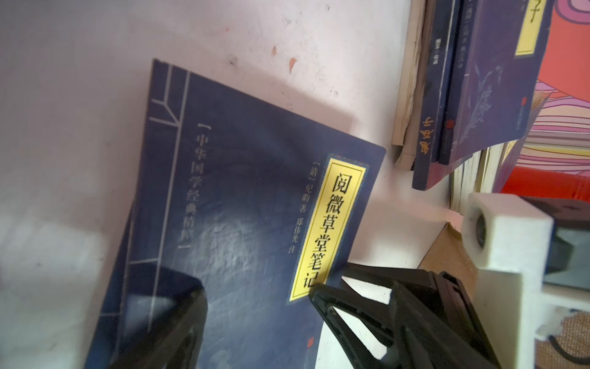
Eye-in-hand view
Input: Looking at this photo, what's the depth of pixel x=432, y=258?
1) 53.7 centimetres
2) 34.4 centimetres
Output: 2) 34.4 centimetres
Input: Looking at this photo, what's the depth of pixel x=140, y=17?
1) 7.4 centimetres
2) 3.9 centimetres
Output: 1) 7.4 centimetres
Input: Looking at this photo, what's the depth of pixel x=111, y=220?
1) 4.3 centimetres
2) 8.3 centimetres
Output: 2) 8.3 centimetres
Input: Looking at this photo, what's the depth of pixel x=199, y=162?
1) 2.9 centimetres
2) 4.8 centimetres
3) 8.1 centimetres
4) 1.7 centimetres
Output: 3) 8.1 centimetres
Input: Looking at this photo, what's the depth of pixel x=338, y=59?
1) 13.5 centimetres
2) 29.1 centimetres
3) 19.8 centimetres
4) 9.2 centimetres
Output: 1) 13.5 centimetres
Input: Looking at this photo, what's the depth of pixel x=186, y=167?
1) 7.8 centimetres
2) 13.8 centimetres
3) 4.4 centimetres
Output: 1) 7.8 centimetres
